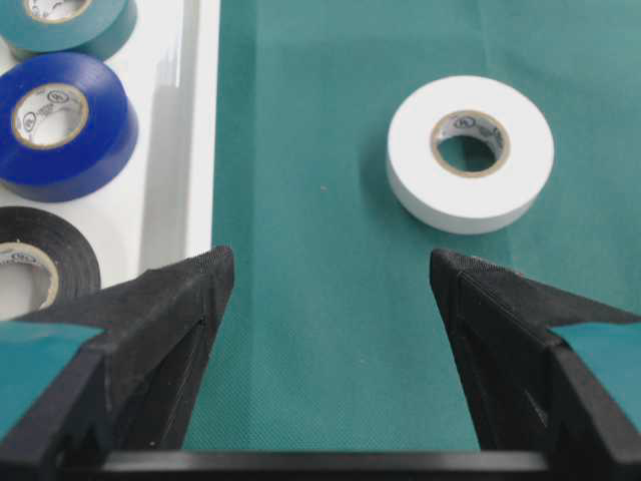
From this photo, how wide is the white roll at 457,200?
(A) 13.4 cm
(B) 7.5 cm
B
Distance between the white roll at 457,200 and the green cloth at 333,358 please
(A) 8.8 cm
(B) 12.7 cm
A
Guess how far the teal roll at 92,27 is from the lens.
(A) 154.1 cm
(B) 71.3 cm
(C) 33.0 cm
C
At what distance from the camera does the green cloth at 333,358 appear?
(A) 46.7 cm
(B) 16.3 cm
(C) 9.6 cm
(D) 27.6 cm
D
